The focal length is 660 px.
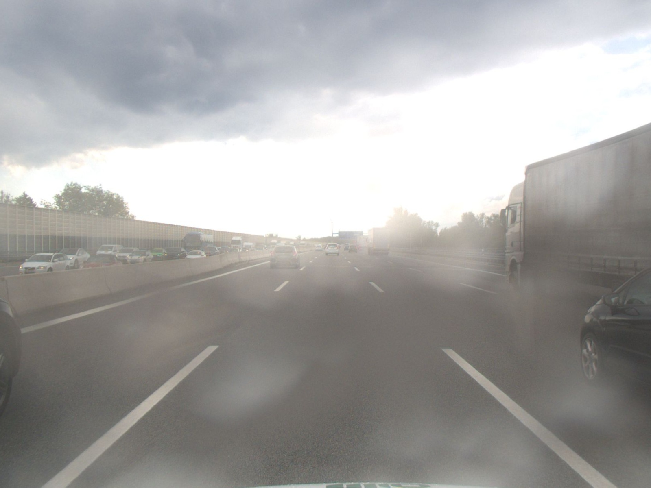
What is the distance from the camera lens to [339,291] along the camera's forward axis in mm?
22081

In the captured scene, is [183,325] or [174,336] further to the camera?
[183,325]

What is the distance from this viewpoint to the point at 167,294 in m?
20.7

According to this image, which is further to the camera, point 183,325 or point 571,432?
point 183,325

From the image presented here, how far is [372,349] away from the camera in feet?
32.7

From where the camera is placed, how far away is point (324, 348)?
9849 millimetres

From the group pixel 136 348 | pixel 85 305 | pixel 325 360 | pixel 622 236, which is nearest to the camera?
pixel 325 360

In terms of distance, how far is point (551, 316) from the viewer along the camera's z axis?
1456 centimetres

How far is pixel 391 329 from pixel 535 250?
1018 cm

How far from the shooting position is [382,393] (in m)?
7.11

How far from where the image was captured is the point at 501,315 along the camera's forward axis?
14.9 meters

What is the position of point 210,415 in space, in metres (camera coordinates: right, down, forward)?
(-1.06, 1.50, 6.06)

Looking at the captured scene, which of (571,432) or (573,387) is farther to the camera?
(573,387)

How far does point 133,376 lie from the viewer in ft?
26.3

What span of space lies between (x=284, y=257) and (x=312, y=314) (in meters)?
24.9

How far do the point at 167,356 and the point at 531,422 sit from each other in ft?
17.6

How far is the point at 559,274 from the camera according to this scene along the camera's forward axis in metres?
18.6

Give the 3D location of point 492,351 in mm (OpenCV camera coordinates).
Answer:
(2472, 1527, 9698)

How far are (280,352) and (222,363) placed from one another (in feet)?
3.95

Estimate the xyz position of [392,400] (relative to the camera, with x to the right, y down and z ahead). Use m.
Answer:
(0.68, 1.51, 6.65)

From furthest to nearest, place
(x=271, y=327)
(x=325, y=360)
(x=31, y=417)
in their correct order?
(x=271, y=327) → (x=325, y=360) → (x=31, y=417)

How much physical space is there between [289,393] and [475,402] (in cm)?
193

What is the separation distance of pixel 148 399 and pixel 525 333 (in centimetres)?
739
